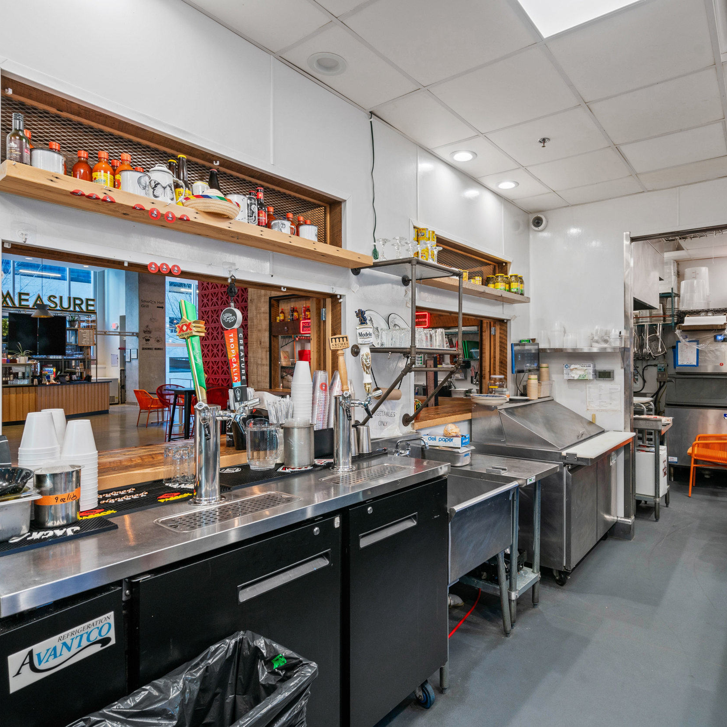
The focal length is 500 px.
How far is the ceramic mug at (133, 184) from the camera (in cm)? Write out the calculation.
Edges: (120, 185), (150, 185)
Actual size: about 11.7 cm
Size in the image = 150 - 120 = 30 px
Depth = focal length * actual size / size in the image = 500 * 11.7 / 30 = 195.0 cm
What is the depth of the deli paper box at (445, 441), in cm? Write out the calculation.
Edges: (423, 440), (469, 440)
Actual size: about 29.0 cm
Size in the image = 469 - 423 = 46 px
Depth = focal length * actual size / size in the image = 500 * 29.0 / 46 = 315.2 cm
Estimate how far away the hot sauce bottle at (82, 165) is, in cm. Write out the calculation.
Edges: (82, 149), (82, 179)
Actual size: about 11.0 cm
Size in the image = 179 - 149 = 30 px
Depth = focal length * actual size / size in the image = 500 * 11.0 / 30 = 183.3 cm
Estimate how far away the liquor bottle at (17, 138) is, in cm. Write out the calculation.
Edges: (18, 112), (18, 162)
Actual size: about 16.7 cm
Size in the image = 162 - 112 = 50 px
Depth = focal length * actual size / size in the image = 500 * 16.7 / 50 = 167.0 cm
